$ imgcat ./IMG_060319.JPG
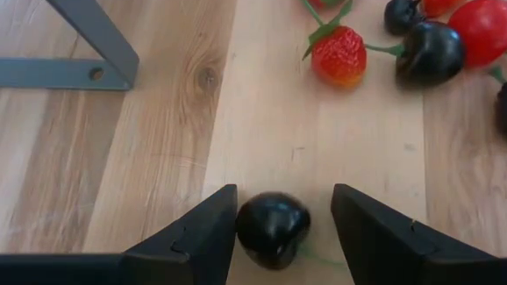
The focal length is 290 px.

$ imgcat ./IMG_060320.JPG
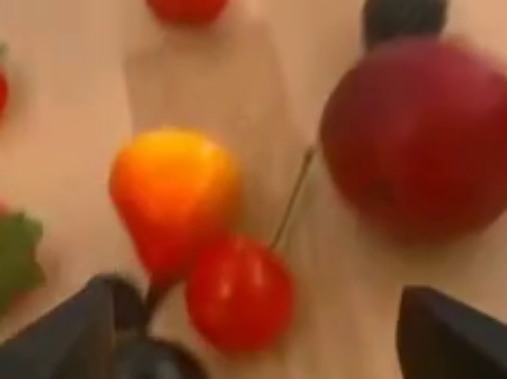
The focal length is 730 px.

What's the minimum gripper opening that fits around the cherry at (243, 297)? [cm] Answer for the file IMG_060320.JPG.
2.5 cm wide.
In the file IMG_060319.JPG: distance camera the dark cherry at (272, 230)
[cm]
9.0 cm, roughly.
